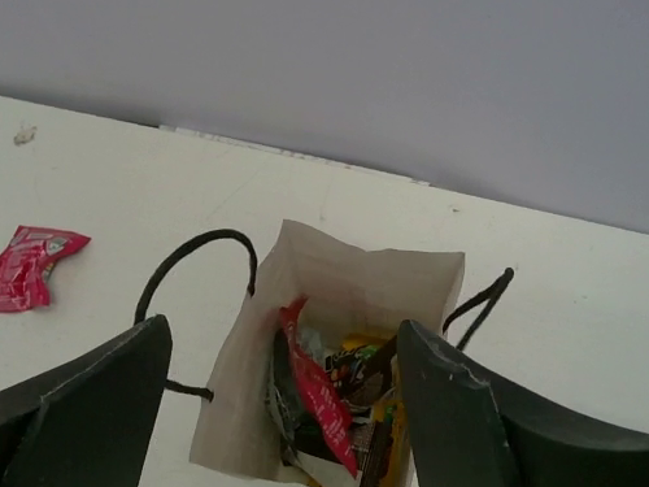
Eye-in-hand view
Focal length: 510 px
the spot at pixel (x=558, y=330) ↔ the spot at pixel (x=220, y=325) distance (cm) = 30.5
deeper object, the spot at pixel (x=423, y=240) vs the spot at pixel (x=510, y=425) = spot at pixel (x=423, y=240)
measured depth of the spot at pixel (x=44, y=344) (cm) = 47.4
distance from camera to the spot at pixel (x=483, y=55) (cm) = 38.8
